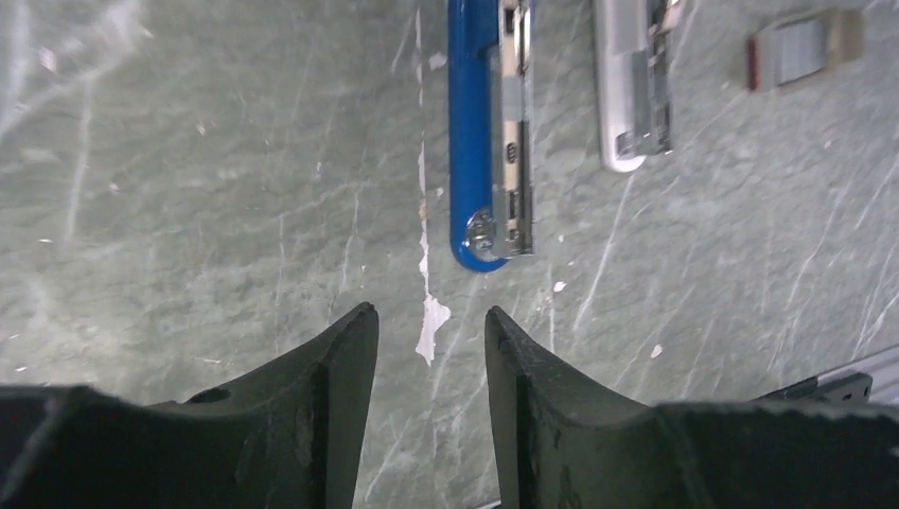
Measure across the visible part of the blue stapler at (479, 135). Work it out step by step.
True size: about 3.8 cm
Edge pixels: (450, 136), (530, 135)
Size in the image = sqrt((530 - 450)^2 + (136 - 135)^2) = 80 px
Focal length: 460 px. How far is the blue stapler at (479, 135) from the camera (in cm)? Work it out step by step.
Distance from the camera = focal length * true size / size in the image = 460 * 3.8 / 80 = 21.9 cm
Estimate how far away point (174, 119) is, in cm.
17.4
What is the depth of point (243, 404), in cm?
6.7
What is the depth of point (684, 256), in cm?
31.2
